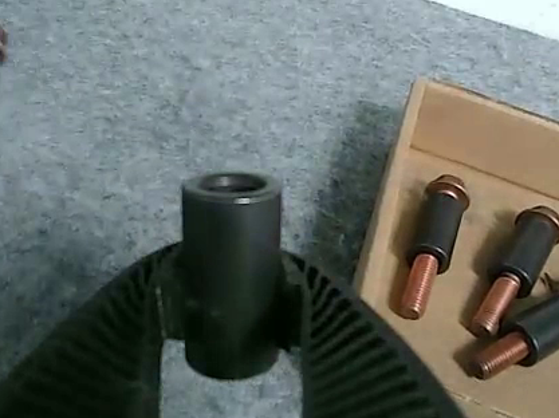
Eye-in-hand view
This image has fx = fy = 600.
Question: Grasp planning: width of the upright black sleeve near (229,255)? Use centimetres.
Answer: 2.1 cm

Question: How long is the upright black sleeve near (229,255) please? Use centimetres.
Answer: 4.0 cm

